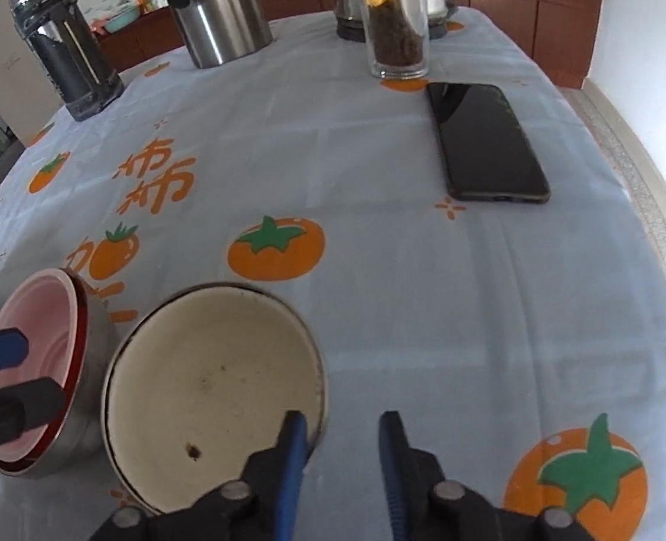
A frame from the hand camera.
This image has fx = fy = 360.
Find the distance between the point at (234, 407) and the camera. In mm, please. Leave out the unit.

159

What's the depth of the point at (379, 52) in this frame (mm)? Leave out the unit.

330

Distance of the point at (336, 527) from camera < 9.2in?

yes

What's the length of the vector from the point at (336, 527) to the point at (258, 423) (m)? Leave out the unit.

0.061

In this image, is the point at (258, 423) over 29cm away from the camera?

no

